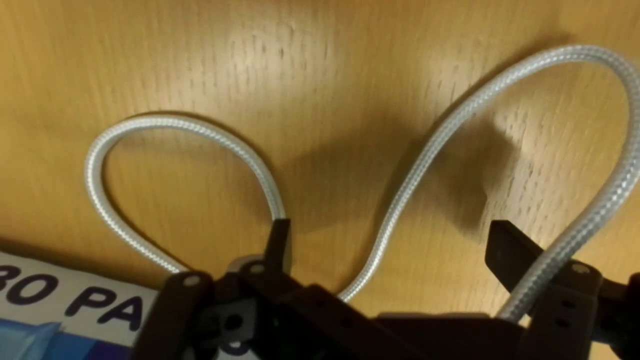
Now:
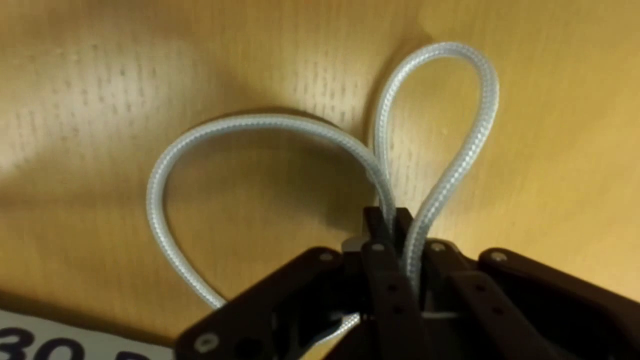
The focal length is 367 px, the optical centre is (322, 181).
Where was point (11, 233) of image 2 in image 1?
[66, 225]
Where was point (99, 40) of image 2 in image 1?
[115, 79]
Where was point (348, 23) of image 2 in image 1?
[334, 60]
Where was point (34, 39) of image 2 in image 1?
[68, 78]
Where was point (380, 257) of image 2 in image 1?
on the gripper
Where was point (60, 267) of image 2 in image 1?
[101, 255]
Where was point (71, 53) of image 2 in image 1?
[95, 89]
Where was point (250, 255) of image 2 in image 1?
hidden
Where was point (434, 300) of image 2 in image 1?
on the gripper
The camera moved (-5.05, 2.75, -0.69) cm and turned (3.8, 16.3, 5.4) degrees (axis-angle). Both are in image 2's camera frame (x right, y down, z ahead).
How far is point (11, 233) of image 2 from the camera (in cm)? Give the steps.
In image 1: (66, 225)
Lens distortion: small
Without the rotation = (66, 225) rotated by (-3.8, -16.3, -5.4) degrees = (-131, 306)
Parallax in x = -131 - 11 = -142 px
Pixels from centre = -131 - 322 = -453 px
Depth = (focal length × move right - pixels from centre × move ahead) / parallax = (367 × (-5.05) - (-453) × (-0.69)) / (-142) = (-1853.35 - 312.57) / (-142) = -2165.92 / (-142) = 15.3 cm
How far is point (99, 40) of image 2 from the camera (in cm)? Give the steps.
In image 1: (115, 79)
Lens distortion: small
Without the rotation = (115, 79) rotated by (-3.8, -16.3, -5.4) degrees = (-59, 113)
Parallax in x = -59 - 99 = -158 px
Pixels from centre = -59 - 322 = -381 px
Depth = (focal length × move right - pixels from centre × move ahead) / parallax = (367 × (-5.05) - (-381) × (-0.69)) / (-158) = (-1853.35 - 262.89) / (-158) = -2116.24 / (-158) = 13.4 cm
